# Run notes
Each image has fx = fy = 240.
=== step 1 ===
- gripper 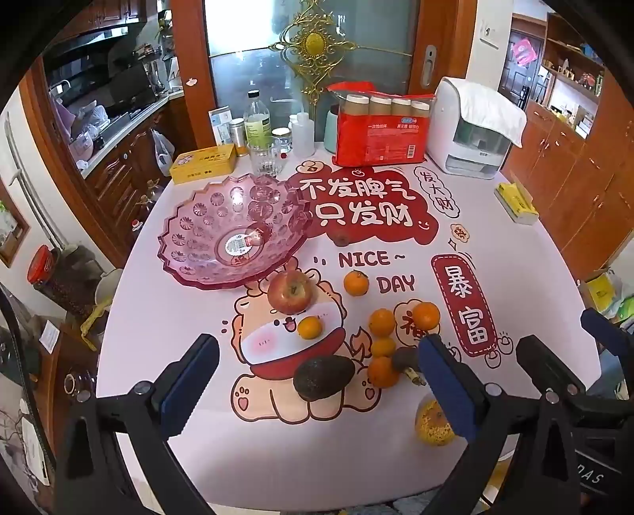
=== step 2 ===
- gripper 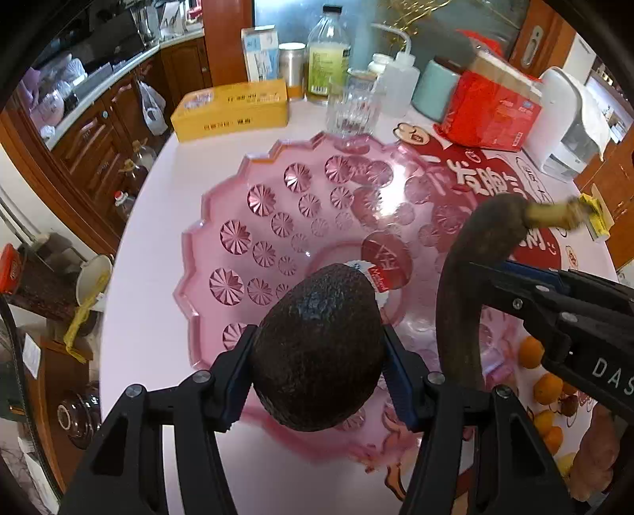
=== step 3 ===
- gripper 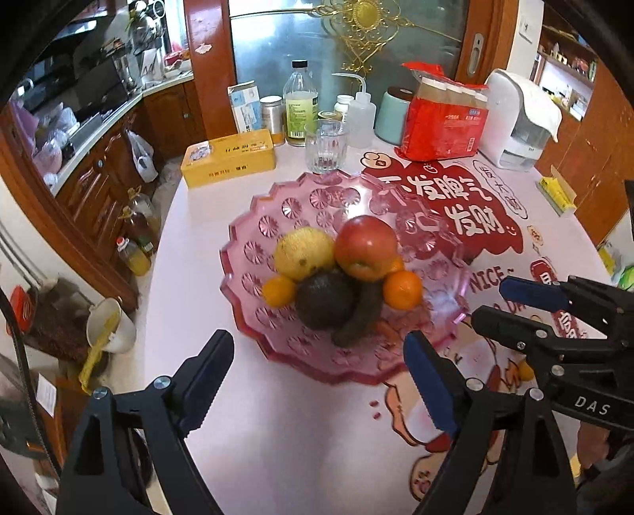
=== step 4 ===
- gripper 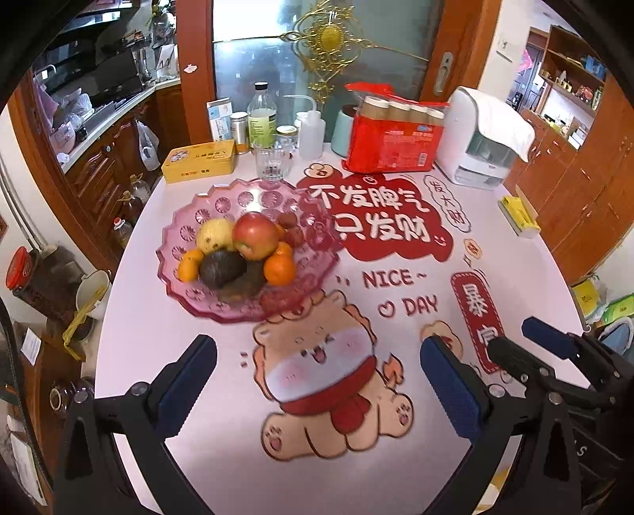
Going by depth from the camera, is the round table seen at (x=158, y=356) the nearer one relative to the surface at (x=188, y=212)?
Yes.
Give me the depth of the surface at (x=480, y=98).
About 39.8 centimetres.
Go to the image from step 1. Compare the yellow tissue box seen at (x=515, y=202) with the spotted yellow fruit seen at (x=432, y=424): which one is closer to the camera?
The spotted yellow fruit.
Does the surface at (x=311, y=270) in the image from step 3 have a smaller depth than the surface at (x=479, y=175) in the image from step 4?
Yes.
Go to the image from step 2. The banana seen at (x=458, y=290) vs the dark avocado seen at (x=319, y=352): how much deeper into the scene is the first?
About 2.7 centimetres.
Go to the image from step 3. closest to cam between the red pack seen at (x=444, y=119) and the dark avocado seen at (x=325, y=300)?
The dark avocado.
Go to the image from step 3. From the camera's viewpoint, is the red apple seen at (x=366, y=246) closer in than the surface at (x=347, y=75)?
Yes.
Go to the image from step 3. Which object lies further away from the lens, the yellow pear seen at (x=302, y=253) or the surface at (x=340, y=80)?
The surface at (x=340, y=80).
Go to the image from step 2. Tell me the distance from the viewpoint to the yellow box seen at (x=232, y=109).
About 28.5 centimetres.
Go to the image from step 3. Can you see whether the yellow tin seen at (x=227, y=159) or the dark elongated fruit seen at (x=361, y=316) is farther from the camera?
The yellow tin.
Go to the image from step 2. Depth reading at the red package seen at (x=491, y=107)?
About 26.7 centimetres.
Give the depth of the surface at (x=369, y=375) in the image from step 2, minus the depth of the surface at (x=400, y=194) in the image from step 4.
-45.8 centimetres.
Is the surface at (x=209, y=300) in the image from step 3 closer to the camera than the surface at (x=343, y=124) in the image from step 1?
Yes.
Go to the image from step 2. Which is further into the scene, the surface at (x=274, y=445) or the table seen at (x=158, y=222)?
The table seen at (x=158, y=222).
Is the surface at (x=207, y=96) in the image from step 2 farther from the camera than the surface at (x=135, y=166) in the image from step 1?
No.
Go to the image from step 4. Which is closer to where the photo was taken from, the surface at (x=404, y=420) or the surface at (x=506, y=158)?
The surface at (x=404, y=420).
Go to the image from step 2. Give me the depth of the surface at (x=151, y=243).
About 23.3 centimetres.
